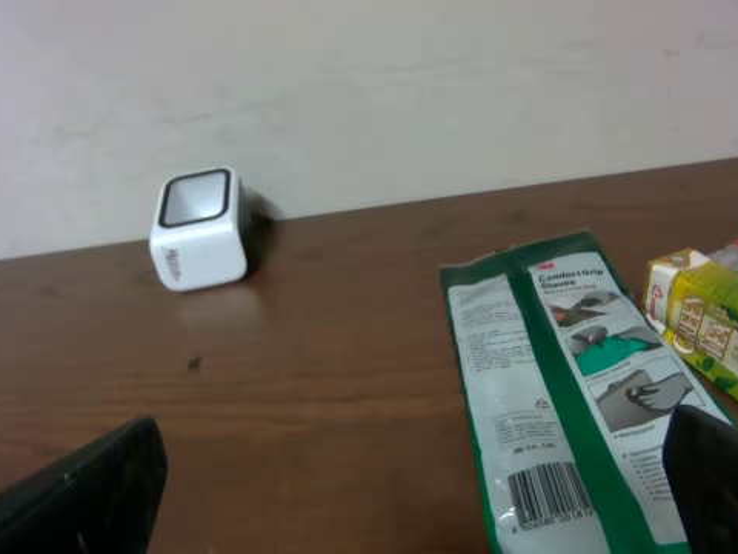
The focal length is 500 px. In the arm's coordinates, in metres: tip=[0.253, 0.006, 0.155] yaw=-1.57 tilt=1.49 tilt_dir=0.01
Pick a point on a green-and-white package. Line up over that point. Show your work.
Green-and-white package: at (574, 377)
Spot straight below the gripper: below the image
Gap right in the image ≈ 0.082 m
Gap up in the image ≈ 0.175 m
Image right, in the arm's axes = (cos(yaw), sin(yaw)) = (cos(-1.57), sin(-1.57)) = (0.001, -1.000)
Image up, in the arm's axes = (-sin(yaw), cos(yaw)) = (1.000, 0.001)
Move = gap right × image right + gap up × image up = 0.082 × (0.001, -1.000) + 0.175 × (1.000, 0.001) = (0.175, -0.082) m
New position = tip + move = (0.253, 0.006) + (0.175, -0.082) = (0.428, -0.076) m
Distance to move = √(0.175² + (-0.082)²) = 0.193 m
Lined up already (within 0.02 m)? 0.193 ≥ 0.02, so no
